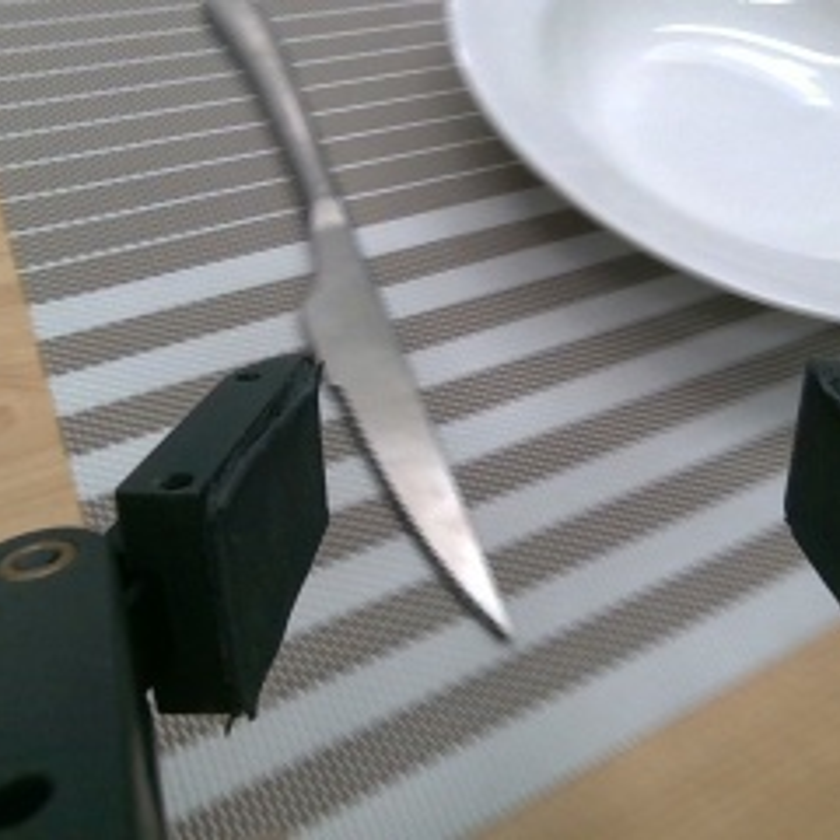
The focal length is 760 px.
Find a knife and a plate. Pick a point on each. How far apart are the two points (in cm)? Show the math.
Knife: at (348, 327), depth ≈ 19.7 cm
Plate: at (834, 148), depth ≈ 26.4 cm
Offset in the image plane ≈ 17.0 cm
Depth offset = 26.4 - 19.7 = 6.7 cm
Distance = √(offset in the image plane² + depth offset²) = √(17.0² + 6.7²) = 18.3 cm
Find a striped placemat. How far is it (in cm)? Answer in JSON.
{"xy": [607, 376], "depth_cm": 20.3}
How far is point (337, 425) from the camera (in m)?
0.18
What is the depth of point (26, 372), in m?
0.18
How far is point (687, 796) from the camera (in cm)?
15.2
